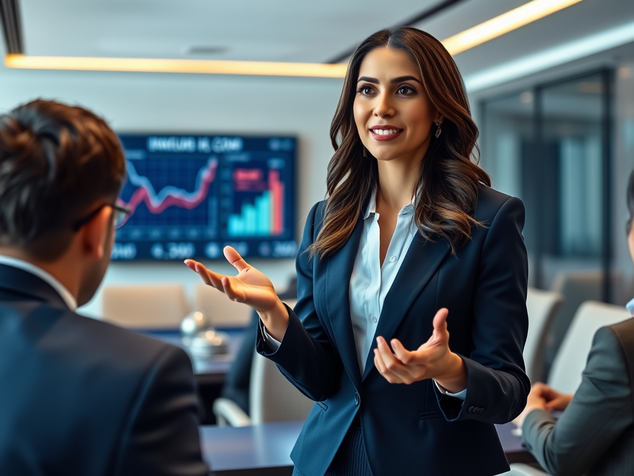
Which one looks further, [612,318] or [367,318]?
[612,318]

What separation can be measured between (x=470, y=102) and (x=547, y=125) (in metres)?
1.10

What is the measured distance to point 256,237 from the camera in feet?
21.1

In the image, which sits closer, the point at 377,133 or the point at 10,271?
the point at 10,271

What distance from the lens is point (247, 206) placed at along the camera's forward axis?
641 cm

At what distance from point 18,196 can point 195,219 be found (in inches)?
216

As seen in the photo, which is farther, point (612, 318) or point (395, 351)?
point (612, 318)

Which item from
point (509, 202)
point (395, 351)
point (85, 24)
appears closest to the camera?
point (395, 351)

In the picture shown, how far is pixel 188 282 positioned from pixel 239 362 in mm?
3272

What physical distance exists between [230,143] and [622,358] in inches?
203

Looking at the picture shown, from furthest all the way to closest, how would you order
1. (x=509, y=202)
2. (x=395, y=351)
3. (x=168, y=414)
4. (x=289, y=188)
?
(x=289, y=188) → (x=509, y=202) → (x=395, y=351) → (x=168, y=414)

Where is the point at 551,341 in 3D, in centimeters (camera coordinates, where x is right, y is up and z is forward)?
(186, -82, 560)

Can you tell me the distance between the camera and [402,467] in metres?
1.37

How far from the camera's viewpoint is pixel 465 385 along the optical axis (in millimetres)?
1272

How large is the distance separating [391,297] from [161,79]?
17.3 feet

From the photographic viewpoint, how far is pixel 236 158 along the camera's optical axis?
636 cm

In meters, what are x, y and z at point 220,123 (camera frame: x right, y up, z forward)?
(-0.87, 1.04, 6.43)

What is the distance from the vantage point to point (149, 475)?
0.84 m

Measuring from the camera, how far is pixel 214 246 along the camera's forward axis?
6328 millimetres

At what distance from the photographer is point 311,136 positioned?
6.58m

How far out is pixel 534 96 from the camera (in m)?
5.83

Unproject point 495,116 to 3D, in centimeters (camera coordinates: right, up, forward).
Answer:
(164, 111, 651)

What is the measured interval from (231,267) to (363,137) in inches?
188
